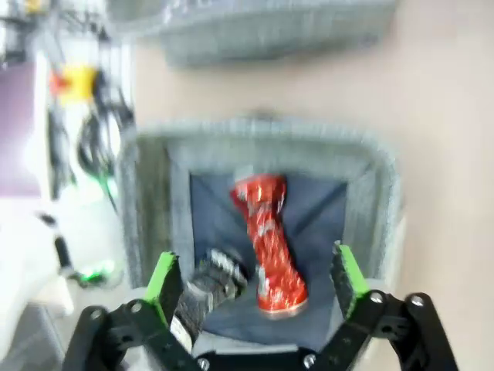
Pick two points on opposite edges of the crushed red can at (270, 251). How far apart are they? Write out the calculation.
Actual span ≈ 13.3 cm
Edge pixels: (255, 175), (283, 316)
Span in pixels = √((283 - 255)² + (316 - 175)²) = 144 px
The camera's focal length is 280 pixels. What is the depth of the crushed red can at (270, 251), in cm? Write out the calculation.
Depth = focal length × actual span / span in pixels = 280 × 13.3 / 144 = 25.9 cm
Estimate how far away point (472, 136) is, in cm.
20.3
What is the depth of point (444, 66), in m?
0.200
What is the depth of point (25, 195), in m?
0.549
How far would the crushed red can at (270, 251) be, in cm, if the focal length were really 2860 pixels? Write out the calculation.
Depth = focal length × actual span / span in pixels = 2860 × 13.3 / 144 = 264.2 cm
